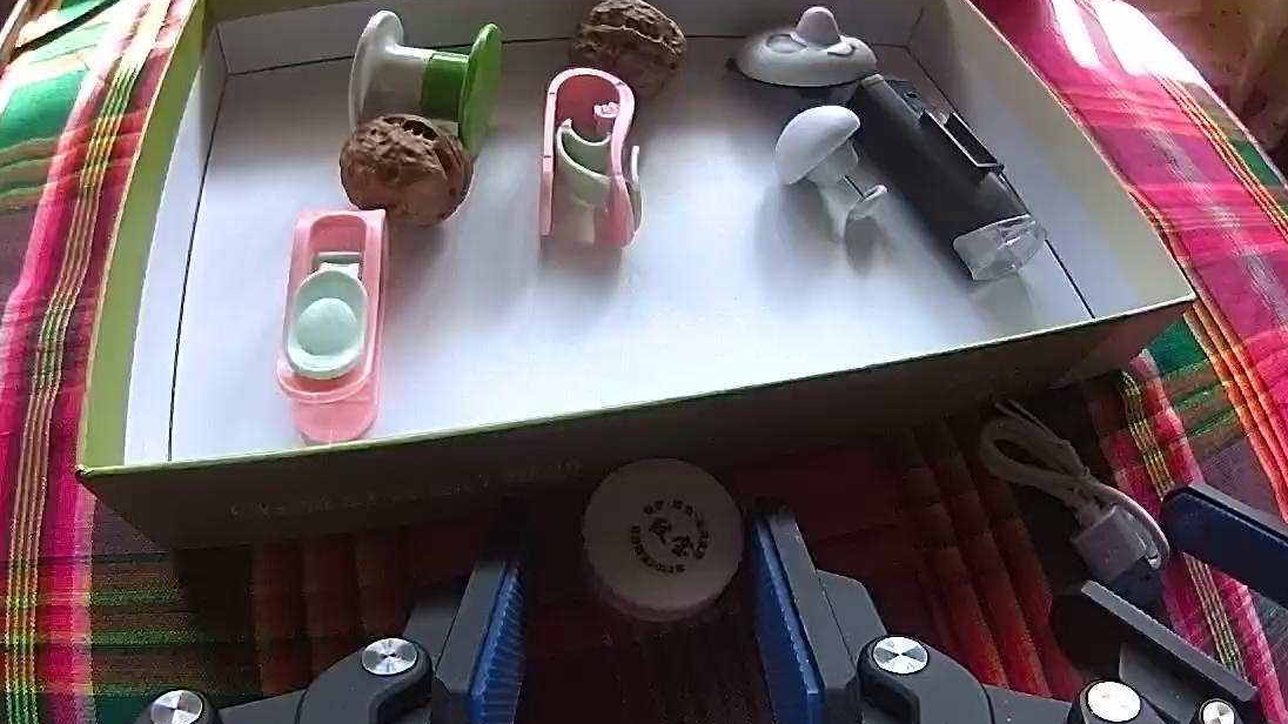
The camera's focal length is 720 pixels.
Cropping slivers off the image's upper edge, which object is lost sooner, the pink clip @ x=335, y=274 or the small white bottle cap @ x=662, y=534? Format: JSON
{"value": "the pink clip"}
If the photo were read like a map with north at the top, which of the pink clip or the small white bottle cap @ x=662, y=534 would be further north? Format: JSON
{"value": "the pink clip"}
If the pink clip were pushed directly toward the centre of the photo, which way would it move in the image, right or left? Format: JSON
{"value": "right"}
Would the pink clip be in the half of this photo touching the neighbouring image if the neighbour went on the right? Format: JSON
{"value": "no"}
